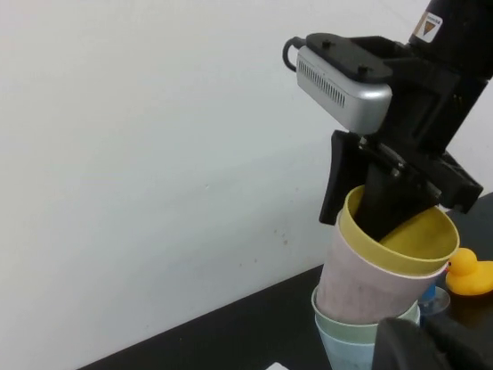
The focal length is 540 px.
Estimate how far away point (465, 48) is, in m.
0.269
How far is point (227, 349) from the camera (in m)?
0.579
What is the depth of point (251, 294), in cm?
67.6
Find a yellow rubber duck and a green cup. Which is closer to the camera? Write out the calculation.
Yellow rubber duck: pixel (470, 276), depth ≈ 56.1 cm
Green cup: pixel (353, 333), depth ≈ 38.9 cm
Depths: 38.9 < 56.1
Closer: green cup
